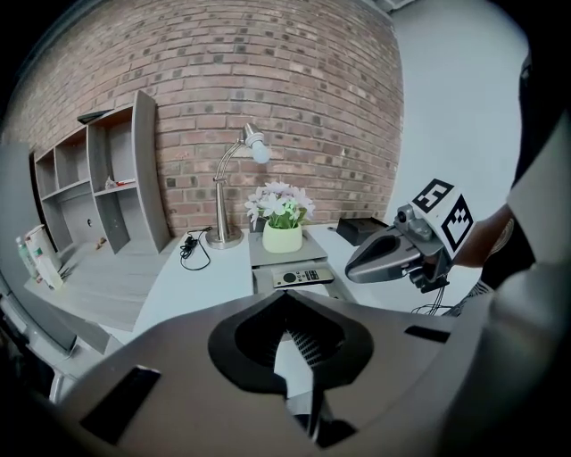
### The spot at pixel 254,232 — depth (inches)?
20 inches

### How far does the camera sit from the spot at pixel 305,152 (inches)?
22 inches

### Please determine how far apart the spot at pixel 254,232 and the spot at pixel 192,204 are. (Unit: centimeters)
31 centimeters

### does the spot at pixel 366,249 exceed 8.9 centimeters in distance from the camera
yes

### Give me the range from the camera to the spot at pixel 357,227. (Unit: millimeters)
546 millimeters

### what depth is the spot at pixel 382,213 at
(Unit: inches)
35 inches

